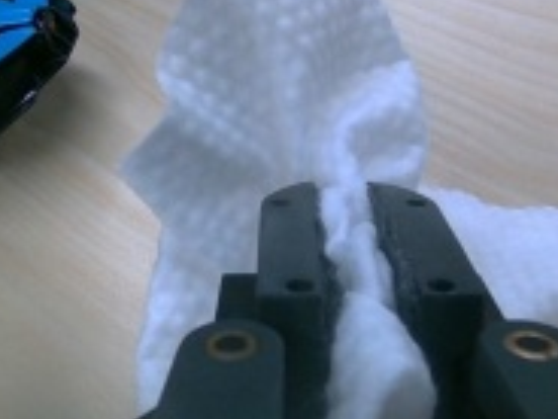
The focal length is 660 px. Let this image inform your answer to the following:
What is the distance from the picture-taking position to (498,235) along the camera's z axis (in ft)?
0.454

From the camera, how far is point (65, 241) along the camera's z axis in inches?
7.11

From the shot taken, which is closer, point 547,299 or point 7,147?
point 547,299

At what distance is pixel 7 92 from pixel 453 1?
0.143m

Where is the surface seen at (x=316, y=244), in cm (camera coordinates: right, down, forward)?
(0.5, 0.5, 8.6)

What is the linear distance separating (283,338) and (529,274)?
2.46 inches

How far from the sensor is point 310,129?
114 millimetres

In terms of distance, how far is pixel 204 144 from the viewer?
119 mm

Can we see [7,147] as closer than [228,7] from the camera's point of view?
No

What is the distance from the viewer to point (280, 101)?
0.115m

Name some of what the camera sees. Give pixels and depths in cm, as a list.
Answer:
- bunched white wipe (298, 83): 11.5 cm

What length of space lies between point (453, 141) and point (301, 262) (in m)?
0.114

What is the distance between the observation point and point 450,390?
0.257 feet

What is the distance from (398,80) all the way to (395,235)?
4.5 centimetres

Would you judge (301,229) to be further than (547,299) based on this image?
No

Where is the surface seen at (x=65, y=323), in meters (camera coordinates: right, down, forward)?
(-0.053, 0.028, 0.165)

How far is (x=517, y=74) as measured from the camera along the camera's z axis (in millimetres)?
195

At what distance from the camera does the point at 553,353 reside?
0.068 m
